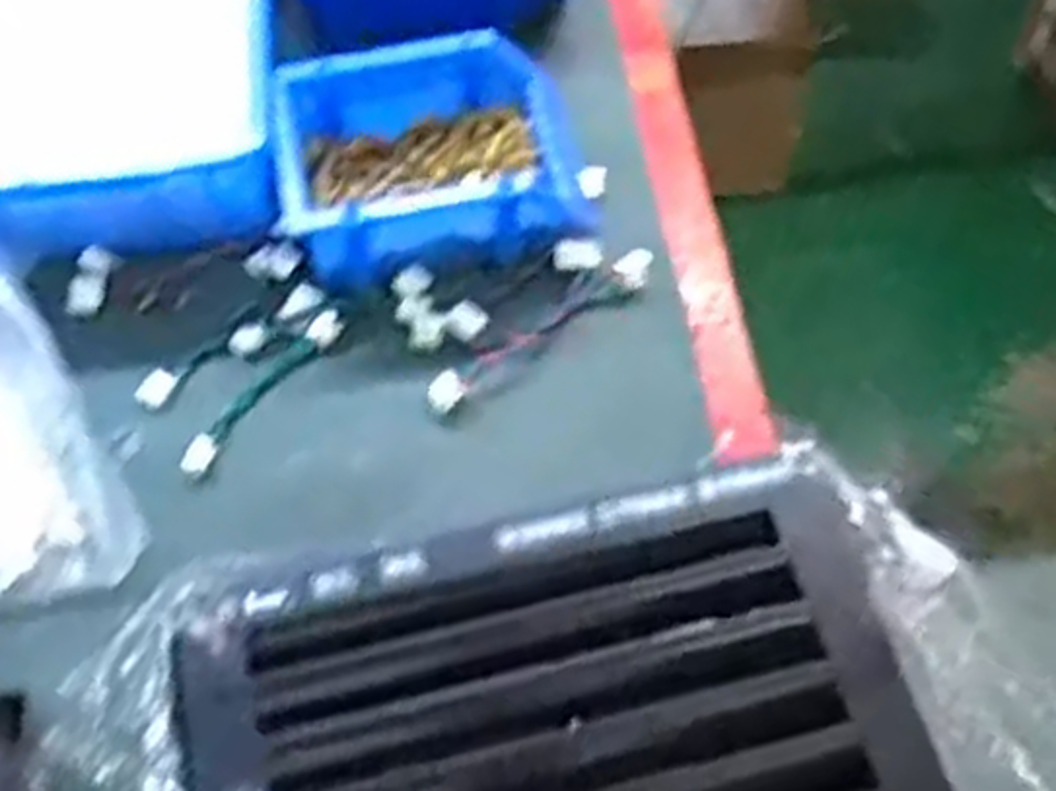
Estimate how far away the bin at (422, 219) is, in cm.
71.4
